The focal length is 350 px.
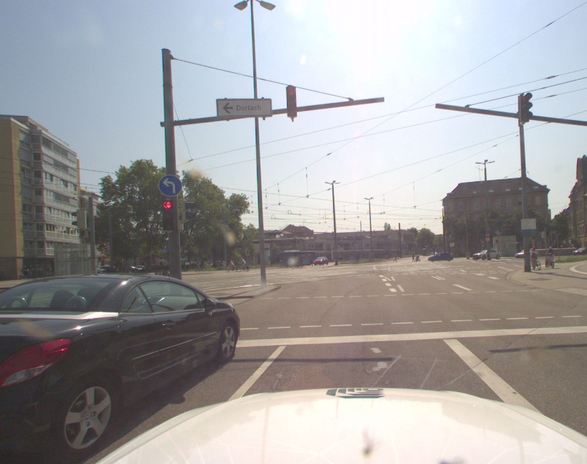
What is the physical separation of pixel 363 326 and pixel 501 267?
27129mm

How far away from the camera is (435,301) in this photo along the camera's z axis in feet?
35.5

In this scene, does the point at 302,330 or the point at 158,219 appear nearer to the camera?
the point at 302,330

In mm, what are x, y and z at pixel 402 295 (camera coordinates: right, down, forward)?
(4320, 2465, 13100)

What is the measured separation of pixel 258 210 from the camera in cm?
1762

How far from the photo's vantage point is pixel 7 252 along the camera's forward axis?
56538mm

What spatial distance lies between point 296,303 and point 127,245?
179 feet

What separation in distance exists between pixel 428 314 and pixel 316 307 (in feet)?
11.6

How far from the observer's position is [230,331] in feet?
17.9

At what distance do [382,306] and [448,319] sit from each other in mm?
2748

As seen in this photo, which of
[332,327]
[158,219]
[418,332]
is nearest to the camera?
[418,332]

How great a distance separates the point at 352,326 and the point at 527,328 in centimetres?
363

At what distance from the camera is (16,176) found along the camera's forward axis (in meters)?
58.5

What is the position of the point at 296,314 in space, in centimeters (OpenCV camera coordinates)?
(12, 222, 949)

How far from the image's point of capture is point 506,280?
18.0m

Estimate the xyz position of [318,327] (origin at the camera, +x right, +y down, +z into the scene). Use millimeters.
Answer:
(581, 2078, 7606)

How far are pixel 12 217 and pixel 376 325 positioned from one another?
64318mm

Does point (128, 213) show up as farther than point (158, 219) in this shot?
No

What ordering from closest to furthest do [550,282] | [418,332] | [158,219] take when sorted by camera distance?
[418,332] → [550,282] → [158,219]

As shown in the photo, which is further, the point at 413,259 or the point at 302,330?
the point at 413,259

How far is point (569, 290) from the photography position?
12171 mm

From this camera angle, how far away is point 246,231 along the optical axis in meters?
82.4

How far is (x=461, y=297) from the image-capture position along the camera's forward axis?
38.1 feet
